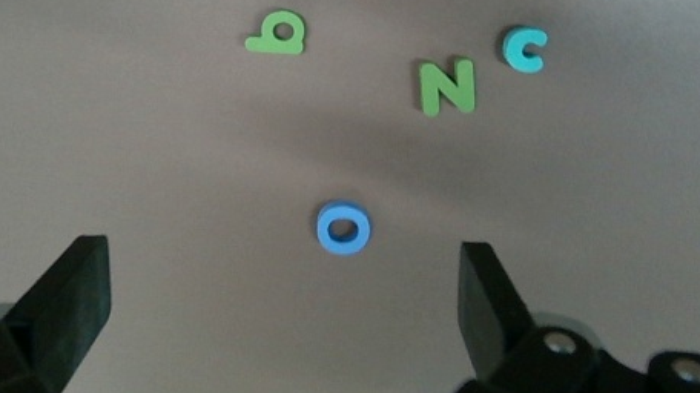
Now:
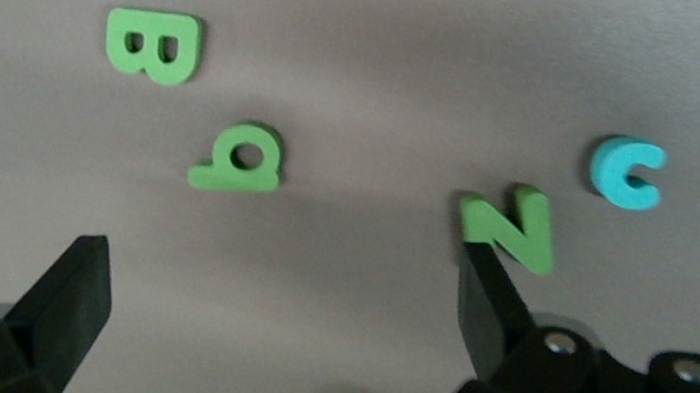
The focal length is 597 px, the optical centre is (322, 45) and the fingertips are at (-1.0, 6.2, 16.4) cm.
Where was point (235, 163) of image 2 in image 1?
[275, 35]
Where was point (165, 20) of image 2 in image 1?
out of view
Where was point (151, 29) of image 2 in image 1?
out of view
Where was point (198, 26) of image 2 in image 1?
out of view
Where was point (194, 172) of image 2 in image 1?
[248, 40]
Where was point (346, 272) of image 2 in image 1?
[344, 110]
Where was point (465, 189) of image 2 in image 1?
[422, 58]
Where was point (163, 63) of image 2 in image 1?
out of view
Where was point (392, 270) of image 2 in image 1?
[374, 110]
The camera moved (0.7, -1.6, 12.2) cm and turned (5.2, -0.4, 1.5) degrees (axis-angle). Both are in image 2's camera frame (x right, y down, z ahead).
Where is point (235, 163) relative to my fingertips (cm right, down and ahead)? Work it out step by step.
Match in image 1: (275, 35)
Lens distortion: small
With the camera's turn undone = (275, 35) rotated by (-5.2, 0.4, -1.5) degrees = (280, 90)
Disparity in y = 90 - 163 = -73 px
Pixels from centre = 90 - 45 = 45 px
Depth = (focal length · move down - pixels from centre · move ahead) / disparity = (597 · (-1.6) - 45 · 12.2) / (-73) = (-955.2 - 549) / (-73) = -1504.2 / (-73) = 20.6 cm
Right of the camera = (x - centre x) · depth / focal length = (235 - 322) · 20.6 / 597 = -3.0 cm
Down from the camera = (y - centre y) · depth / focal length = (163 - 45) · 20.6 / 597 = 4.1 cm
Offset = (right, down, depth) - fingertips = (-3.0, 4.1, 20.6) - (-1.0, 6.2, 16.4) = (-2.0, -2.1, 4.2) cm
Between the fingers? no
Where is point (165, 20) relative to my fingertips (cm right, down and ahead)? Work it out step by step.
Match in image 1: out of view, so can't triangulate
Estimated depth ≈ 20.3 cm
Right of the camera = (x - centre x) · depth / focal length = (165 - 322) · 20.3 / 597 = -5.3 cm
Down from the camera = (y - centre y) · depth / focal length = (20 - 45) · 20.3 / 597 = -0.9 cm
Offset = (right, down, depth) - fingertips = (-5.3, -0.9, 20.3) - (-1.0, 6.2, 16.4) = (-4.3, -7.1, 3.9) cm
Between the fingers? no
